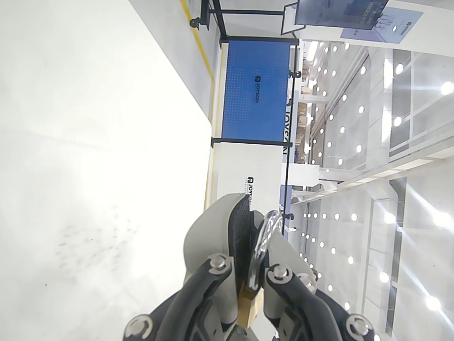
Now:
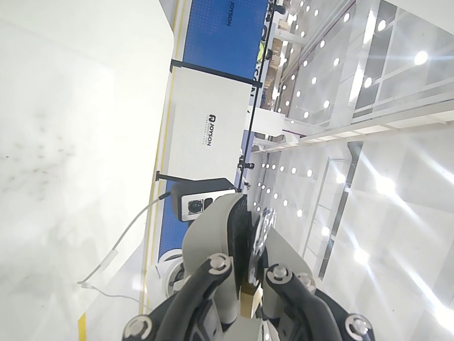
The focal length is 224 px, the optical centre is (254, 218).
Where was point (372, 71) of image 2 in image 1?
[399, 110]
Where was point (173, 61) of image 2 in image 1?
[213, 139]
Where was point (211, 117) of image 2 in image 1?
[249, 179]
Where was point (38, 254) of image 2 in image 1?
[109, 317]
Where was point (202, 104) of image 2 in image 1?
[241, 169]
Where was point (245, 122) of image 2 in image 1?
[281, 178]
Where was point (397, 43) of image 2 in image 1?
[419, 79]
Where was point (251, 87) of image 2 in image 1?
[283, 147]
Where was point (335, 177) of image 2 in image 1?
[383, 217]
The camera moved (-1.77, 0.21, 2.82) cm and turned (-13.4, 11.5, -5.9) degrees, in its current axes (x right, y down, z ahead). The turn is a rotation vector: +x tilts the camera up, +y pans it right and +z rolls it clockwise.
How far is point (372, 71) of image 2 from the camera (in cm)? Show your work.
In image 1: (399, 110)
Lens distortion: too large to triangulate
Estimated depth ≈ 453.8 cm
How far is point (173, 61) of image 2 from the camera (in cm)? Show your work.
In image 1: (213, 139)
Lens distortion: too large to triangulate
Estimated depth ≈ 253.4 cm
